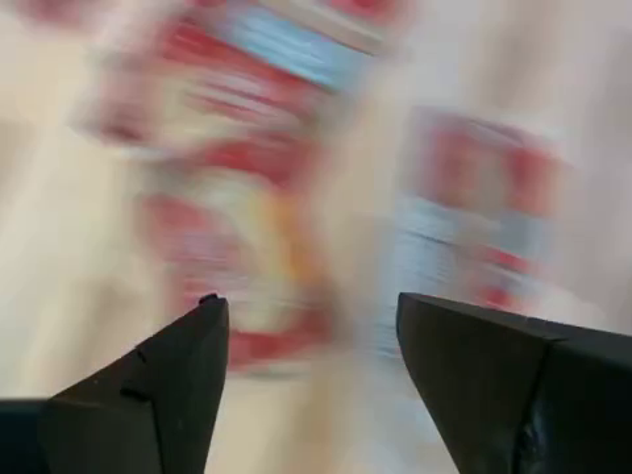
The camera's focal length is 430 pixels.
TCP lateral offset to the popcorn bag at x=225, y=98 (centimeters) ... 5 to the left
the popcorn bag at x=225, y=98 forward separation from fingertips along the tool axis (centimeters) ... 26
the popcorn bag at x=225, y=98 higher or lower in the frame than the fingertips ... higher
